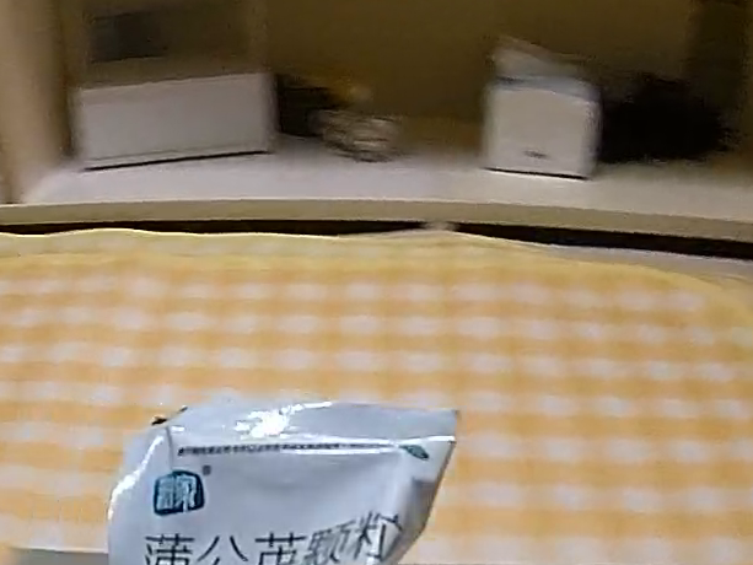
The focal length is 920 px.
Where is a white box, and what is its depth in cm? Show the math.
Pixel: (156, 108)
Edges: (72, 117), (273, 99)
Span in the image = sqrt((273 - 72)^2 + (117 - 99)^2) = 202 px
Physical span ≈ 18.1 cm
Depth = focal length * physical span / span in the image = 920 * 18.1 / 202 = 82.4 cm
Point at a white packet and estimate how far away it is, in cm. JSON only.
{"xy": [258, 525], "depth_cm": 14.6}
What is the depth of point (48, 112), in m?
0.785
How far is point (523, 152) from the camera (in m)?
0.734
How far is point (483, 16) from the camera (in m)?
0.830
